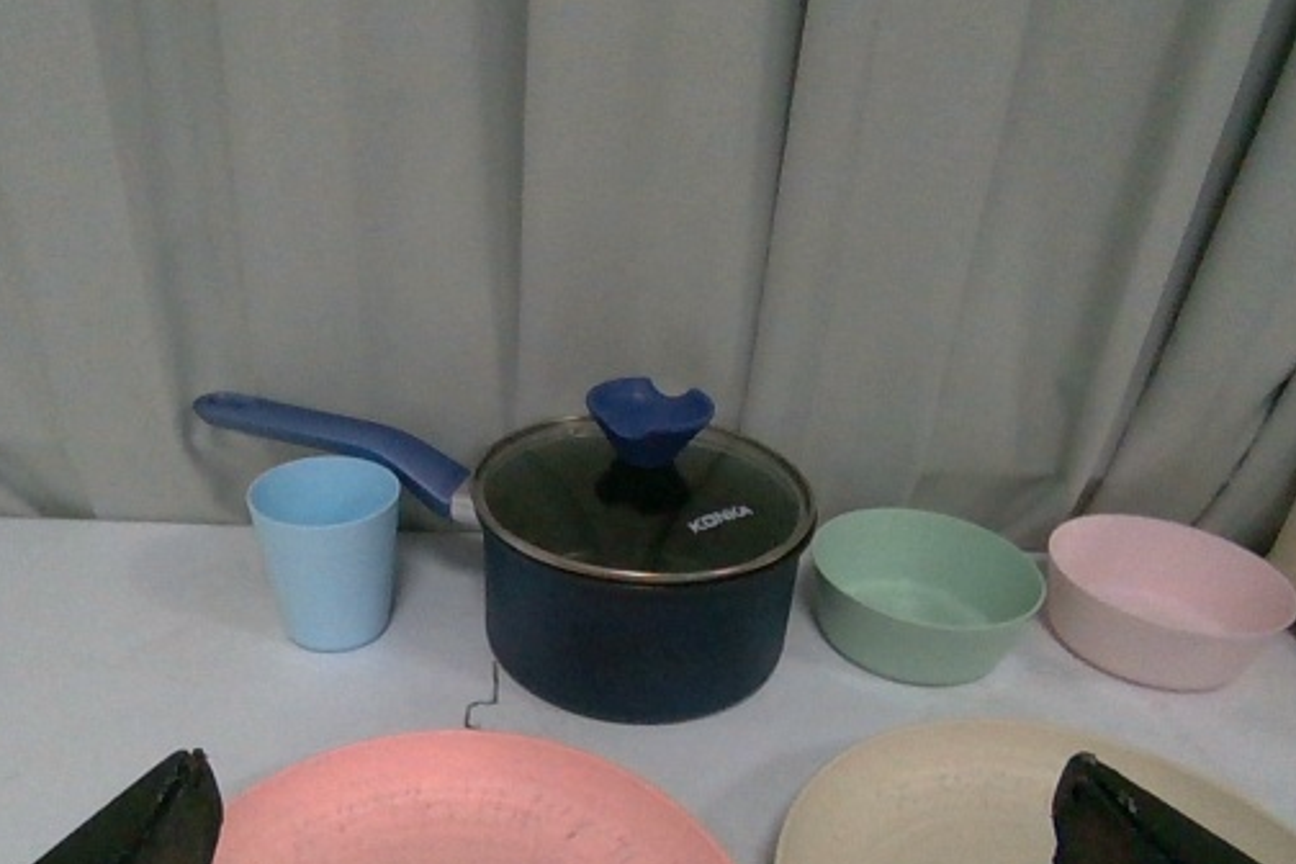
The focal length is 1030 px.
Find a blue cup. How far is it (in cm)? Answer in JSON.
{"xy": [320, 531], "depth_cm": 49.0}
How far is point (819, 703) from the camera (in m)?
0.52
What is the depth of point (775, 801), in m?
0.46
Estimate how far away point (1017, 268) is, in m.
0.54
